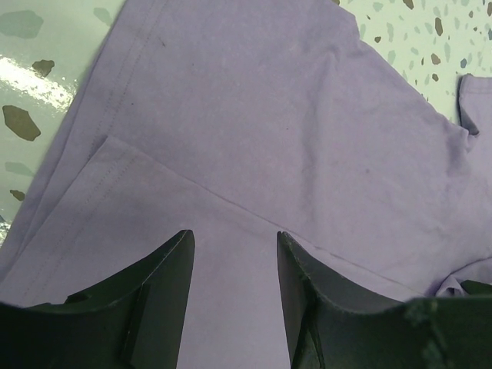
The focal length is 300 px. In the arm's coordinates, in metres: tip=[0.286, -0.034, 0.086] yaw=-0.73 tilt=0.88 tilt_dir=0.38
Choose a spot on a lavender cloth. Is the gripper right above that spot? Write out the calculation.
Lavender cloth: pixel (236, 122)
Going straight down, the gripper lands at: (185, 212)
Error right in the image ≈ 0.041 m
Error up in the image ≈ 0.067 m
Image right, in the arm's axes = (cos(yaw), sin(yaw)) = (cos(-0.73), sin(-0.73)) = (0.745, -0.667)
Image up, in the arm's axes = (-sin(yaw), cos(yaw)) = (0.667, 0.745)
Move = error right × image right + error up × image up = 0.041 × (0.745, -0.667) + 0.067 × (0.667, 0.745) = (0.075, 0.023) m
Goal = tip + move = (0.286, -0.034) + (0.075, 0.023) = (0.361, -0.011) m
Length of the move = √(0.075² + 0.023²) = 0.078 m
Lined up (within 0.02 m)? 0.078 ≥ 0.02, so no
